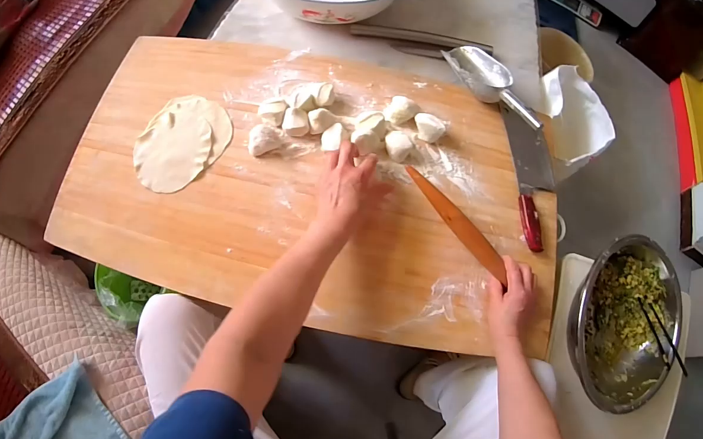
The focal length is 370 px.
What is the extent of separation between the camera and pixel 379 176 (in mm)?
580

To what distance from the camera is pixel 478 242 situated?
1.786 ft

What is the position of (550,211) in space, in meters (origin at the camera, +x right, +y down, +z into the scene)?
(0.376, -0.011, 0.615)

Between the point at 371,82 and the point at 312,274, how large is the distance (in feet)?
1.338

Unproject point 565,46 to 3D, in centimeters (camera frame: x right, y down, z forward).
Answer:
(73.9, -58.0, 98.9)

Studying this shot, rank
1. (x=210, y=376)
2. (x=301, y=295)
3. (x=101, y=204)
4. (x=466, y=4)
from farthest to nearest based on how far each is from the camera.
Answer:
(x=466, y=4), (x=101, y=204), (x=301, y=295), (x=210, y=376)

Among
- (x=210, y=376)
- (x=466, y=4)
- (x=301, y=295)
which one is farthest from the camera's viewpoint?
(x=466, y=4)

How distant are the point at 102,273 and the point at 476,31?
108.4cm

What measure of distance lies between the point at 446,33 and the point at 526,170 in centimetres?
36.5

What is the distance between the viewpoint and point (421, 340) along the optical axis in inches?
20.97

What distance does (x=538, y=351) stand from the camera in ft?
1.777

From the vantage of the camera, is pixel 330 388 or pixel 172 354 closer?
pixel 172 354

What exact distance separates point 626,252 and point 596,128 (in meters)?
0.348

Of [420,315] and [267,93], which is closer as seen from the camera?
[420,315]

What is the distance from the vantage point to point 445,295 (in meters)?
0.557

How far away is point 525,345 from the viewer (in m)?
0.520

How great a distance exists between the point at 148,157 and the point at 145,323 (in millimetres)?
291

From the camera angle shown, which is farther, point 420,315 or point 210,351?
point 420,315

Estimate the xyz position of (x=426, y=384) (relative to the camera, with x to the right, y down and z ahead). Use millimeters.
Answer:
(172, 375, 756)

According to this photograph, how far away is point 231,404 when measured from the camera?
0.271 metres

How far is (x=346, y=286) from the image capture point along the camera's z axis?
1.800 ft

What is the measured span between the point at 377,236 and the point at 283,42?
45.7cm

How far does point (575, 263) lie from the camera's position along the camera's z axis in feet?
2.061
